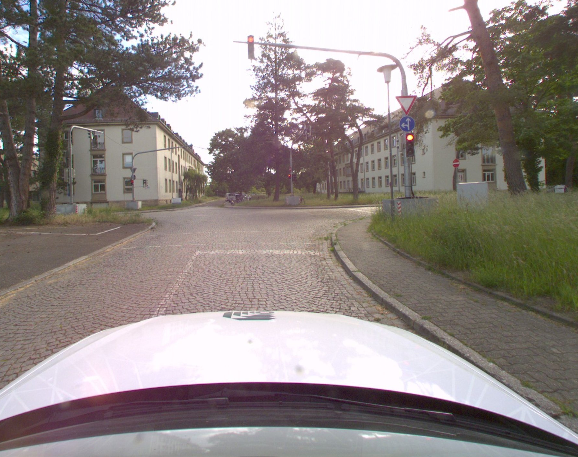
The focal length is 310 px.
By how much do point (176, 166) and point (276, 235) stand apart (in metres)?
50.3

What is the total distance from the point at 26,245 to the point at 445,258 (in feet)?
37.6

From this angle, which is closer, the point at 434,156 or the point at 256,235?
the point at 256,235

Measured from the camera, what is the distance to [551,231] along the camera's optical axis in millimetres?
5070

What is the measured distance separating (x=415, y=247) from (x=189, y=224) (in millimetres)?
11753

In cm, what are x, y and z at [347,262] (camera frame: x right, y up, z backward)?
(115, -67, -688)

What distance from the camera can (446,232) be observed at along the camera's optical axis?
6389 mm

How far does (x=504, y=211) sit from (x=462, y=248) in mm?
927

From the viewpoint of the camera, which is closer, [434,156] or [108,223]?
[108,223]

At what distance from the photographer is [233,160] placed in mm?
49359

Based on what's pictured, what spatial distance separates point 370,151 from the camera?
68.6 metres

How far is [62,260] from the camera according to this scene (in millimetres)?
7326

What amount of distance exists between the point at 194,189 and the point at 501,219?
6289cm

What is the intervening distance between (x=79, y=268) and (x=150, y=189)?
38.5 meters

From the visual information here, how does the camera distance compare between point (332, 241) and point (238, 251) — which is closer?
point (238, 251)

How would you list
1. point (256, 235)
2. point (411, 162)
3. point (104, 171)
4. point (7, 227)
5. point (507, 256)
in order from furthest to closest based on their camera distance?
point (411, 162) > point (104, 171) > point (7, 227) > point (256, 235) > point (507, 256)

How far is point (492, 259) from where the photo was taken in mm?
5471

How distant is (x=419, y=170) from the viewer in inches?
2057

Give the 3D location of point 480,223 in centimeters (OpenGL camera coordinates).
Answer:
(316, 11, -583)

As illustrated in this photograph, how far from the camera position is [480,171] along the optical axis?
49.6 meters

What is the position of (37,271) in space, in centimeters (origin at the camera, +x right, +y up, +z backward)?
(-550, -96, -628)

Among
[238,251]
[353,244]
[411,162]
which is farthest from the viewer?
[411,162]

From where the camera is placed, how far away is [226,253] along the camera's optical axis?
7.84 m
